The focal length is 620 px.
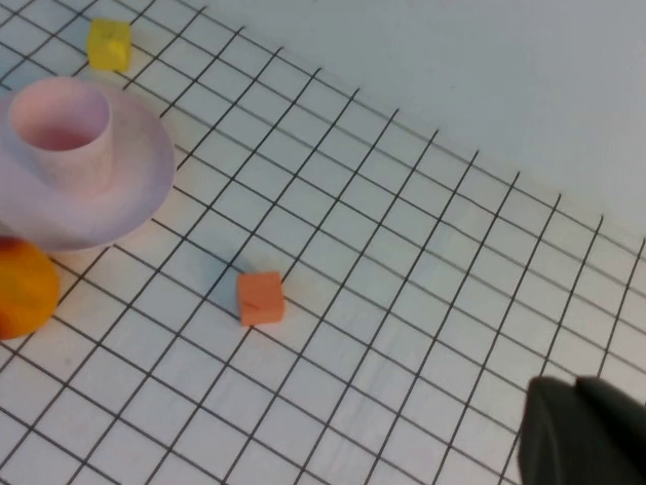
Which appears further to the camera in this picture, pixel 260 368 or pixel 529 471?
pixel 260 368

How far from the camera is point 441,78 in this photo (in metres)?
0.621

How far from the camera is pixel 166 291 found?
542mm

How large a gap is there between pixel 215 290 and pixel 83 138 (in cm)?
18.3

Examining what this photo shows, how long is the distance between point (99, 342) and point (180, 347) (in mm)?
65

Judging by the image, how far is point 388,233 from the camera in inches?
23.85

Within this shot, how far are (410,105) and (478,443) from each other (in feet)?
1.146

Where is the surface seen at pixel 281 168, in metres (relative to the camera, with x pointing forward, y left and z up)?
(0.620, 0.041, 0.075)

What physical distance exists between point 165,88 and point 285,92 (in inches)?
4.81

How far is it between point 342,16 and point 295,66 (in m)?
0.080

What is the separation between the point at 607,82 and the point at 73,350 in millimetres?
495

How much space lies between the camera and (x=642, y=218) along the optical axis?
63.0cm

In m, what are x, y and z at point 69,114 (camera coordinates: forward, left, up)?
(0.557, 0.226, 0.114)

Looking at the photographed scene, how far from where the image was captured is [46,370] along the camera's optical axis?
0.493 meters

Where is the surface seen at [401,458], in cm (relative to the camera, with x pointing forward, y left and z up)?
(51.2, -6.4, -17.8)

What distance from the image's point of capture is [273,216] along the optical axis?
0.595 metres

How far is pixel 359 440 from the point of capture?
1.682 ft

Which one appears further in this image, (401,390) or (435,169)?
(435,169)

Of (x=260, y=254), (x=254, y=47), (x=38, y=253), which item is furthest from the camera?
(x=254, y=47)

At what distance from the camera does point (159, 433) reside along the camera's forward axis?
48.8cm

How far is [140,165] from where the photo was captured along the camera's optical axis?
1.918 feet

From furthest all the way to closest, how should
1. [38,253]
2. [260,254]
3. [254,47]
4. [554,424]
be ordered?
1. [254,47]
2. [260,254]
3. [38,253]
4. [554,424]

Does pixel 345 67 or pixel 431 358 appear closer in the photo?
pixel 431 358
